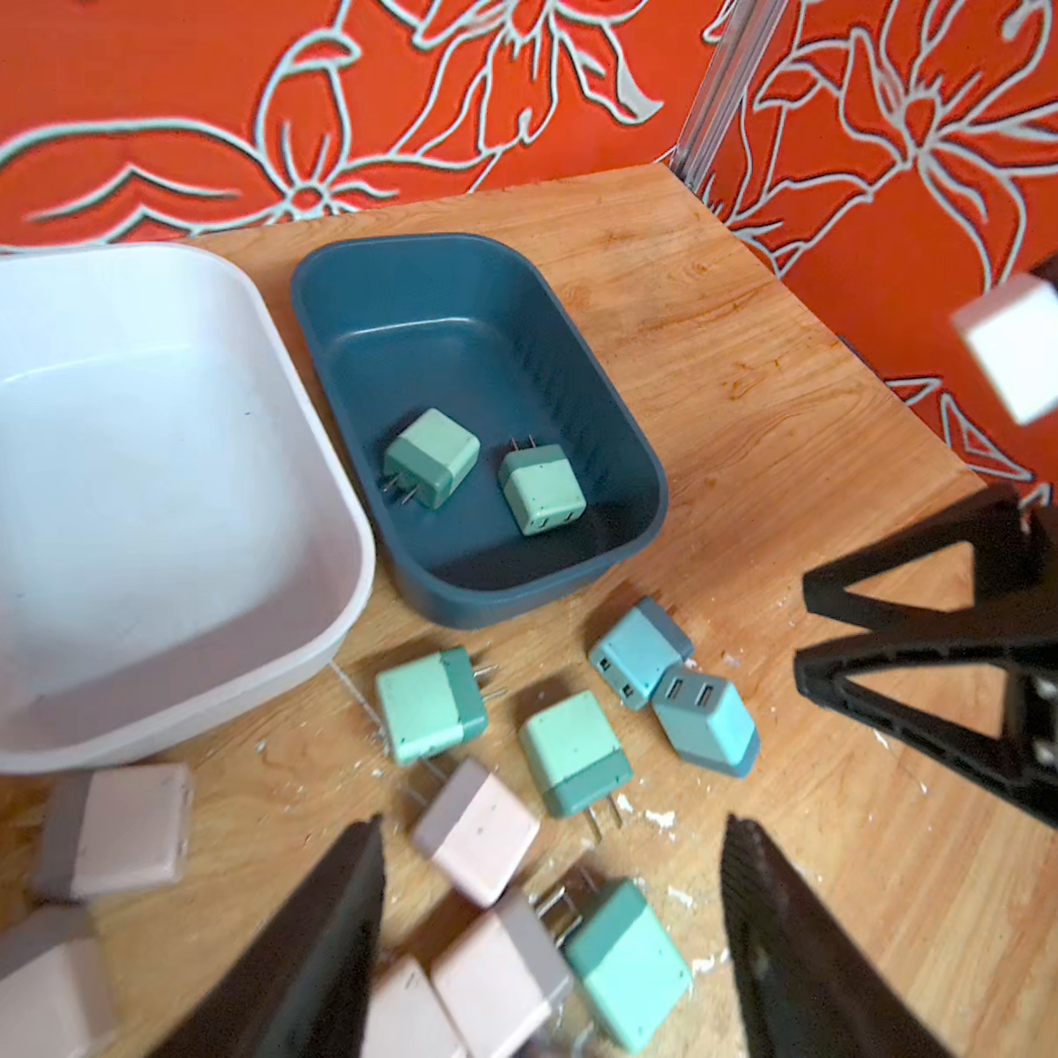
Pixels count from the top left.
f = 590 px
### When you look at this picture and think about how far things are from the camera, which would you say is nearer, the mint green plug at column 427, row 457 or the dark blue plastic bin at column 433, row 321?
The mint green plug.

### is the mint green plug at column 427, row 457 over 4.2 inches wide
No.

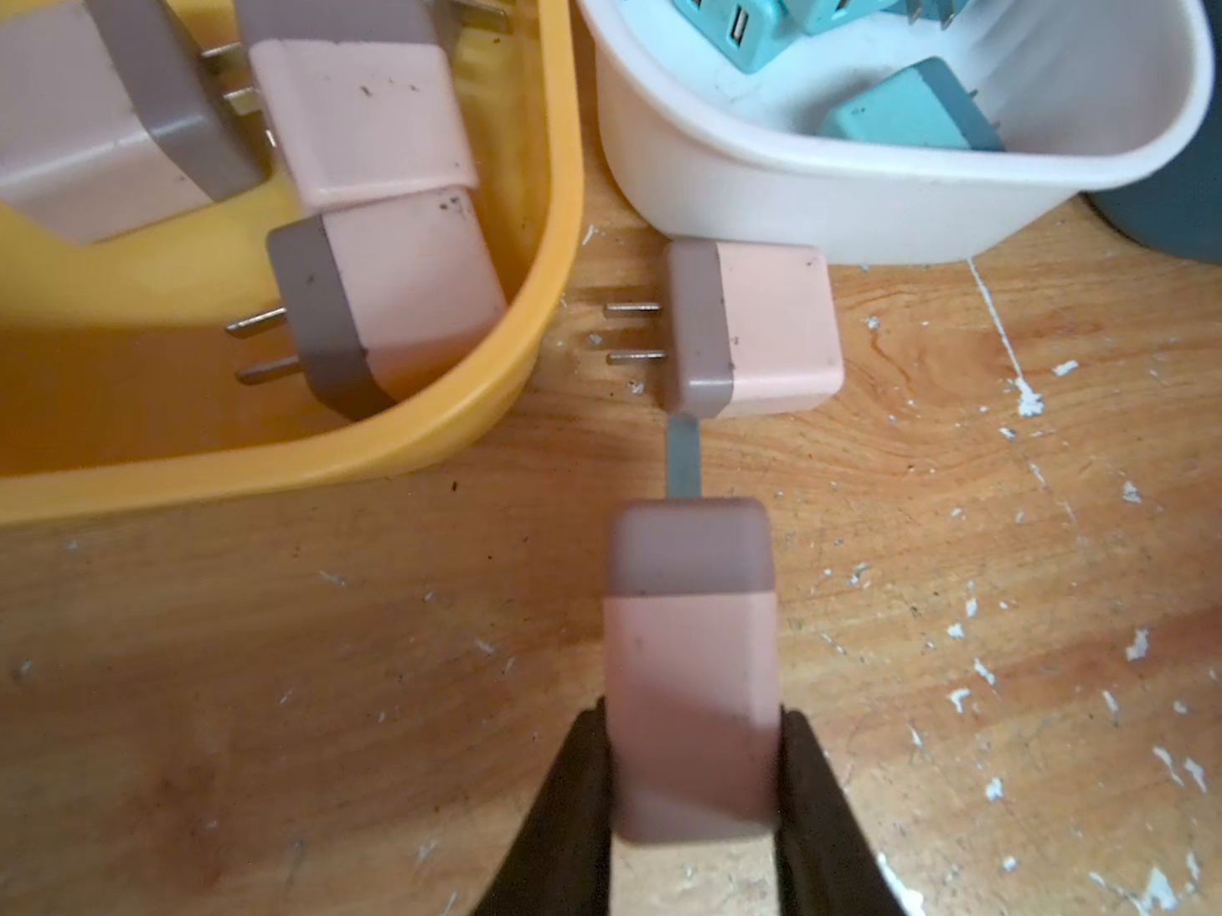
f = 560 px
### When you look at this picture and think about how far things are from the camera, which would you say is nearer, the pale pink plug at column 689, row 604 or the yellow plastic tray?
The pale pink plug.

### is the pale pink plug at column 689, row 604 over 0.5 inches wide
Yes.

